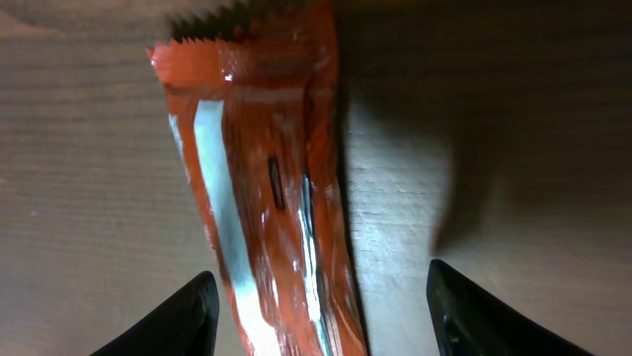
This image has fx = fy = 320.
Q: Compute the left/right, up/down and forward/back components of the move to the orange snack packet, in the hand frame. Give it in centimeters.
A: left 1.6, then up 5.8, then forward 1.1
